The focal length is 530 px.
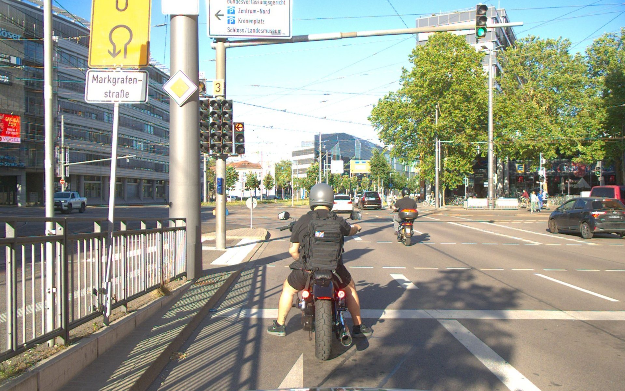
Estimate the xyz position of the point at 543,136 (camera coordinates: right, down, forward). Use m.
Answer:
(25.42, -6.00, 59.21)

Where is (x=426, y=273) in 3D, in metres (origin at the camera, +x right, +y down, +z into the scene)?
(2.11, 1.50, 10.15)

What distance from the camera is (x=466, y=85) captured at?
60505 mm

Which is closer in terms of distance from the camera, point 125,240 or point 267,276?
point 267,276

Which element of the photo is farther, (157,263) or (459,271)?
(459,271)

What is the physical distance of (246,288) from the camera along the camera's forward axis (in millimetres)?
8517

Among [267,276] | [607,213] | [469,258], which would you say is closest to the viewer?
[267,276]

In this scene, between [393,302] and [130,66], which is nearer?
[130,66]

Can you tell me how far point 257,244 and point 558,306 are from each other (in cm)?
937

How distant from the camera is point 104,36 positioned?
523cm

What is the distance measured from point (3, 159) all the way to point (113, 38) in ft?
226

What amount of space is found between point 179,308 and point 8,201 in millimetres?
77177

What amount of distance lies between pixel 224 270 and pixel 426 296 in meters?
3.91

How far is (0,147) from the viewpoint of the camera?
65.0 m

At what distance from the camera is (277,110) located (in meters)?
26.7

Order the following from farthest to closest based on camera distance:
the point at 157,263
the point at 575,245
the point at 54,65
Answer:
the point at 575,245 → the point at 157,263 → the point at 54,65

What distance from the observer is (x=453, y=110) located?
6004 cm

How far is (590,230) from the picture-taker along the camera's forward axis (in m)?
19.5

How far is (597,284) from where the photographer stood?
30.6 ft

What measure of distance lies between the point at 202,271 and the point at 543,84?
6030 cm

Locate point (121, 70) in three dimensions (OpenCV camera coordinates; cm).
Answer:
(-195, -116, 525)

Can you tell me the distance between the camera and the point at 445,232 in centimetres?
2098

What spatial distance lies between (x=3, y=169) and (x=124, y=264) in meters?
64.0
